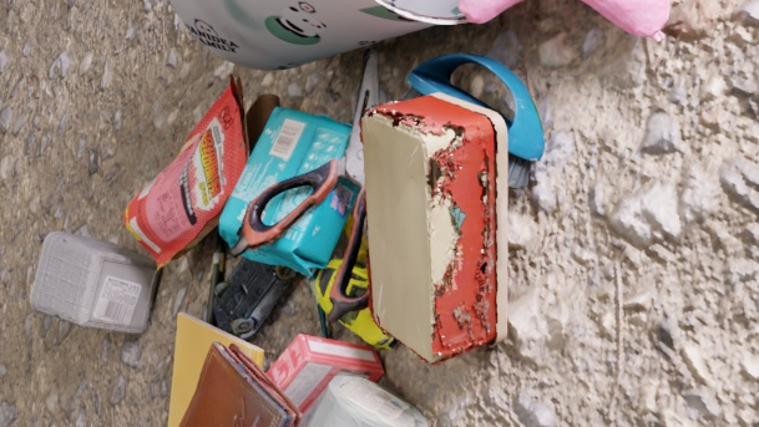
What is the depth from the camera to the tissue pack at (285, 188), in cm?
93.7
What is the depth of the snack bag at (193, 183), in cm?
106.3
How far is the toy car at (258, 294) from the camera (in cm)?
100.4
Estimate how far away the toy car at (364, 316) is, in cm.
89.4
